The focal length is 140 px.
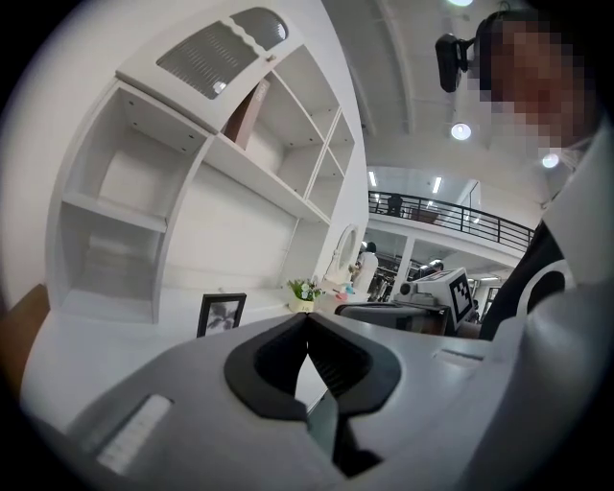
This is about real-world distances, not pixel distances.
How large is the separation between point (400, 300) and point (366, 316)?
0.100 m

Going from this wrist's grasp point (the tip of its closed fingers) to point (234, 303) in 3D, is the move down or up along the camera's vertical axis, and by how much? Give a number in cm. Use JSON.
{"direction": "down", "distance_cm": 10.0}

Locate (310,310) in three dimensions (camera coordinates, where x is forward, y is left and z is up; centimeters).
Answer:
(72.9, -1.8, -35.3)

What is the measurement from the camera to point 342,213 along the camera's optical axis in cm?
168.3

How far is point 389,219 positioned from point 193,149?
189.74 inches

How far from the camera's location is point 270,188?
1.893ft

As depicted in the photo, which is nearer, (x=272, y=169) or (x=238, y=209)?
(x=238, y=209)

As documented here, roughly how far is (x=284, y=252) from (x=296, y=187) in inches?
18.46

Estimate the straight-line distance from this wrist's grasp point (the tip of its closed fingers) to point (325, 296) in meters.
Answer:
1.410

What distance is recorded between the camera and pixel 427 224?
3.491 metres

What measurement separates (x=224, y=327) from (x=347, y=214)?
1.798 m

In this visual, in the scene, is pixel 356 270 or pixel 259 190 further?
pixel 356 270

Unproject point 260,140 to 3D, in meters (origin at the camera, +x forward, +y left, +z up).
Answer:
(0.620, 0.235, 0.523)

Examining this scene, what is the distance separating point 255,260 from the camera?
2.605ft

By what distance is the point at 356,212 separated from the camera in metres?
2.072

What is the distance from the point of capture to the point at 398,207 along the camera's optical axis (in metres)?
4.305

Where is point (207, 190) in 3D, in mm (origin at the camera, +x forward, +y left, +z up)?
(511, 411, 223)

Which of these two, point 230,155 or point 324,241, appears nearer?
point 230,155

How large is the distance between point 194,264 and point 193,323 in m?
0.283

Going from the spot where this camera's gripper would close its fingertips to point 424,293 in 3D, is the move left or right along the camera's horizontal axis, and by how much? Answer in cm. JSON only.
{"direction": "right", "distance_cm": 15.5}

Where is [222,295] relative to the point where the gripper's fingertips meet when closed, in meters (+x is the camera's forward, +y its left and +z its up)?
(0.191, 0.207, -0.069)

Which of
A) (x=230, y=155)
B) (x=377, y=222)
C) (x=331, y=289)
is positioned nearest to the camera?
(x=230, y=155)

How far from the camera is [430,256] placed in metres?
4.159

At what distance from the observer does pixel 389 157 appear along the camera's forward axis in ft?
13.960

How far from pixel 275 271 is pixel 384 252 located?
196.00 inches

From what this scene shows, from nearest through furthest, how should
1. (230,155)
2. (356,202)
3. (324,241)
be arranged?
(230,155) → (324,241) → (356,202)

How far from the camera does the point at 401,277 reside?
371.1cm
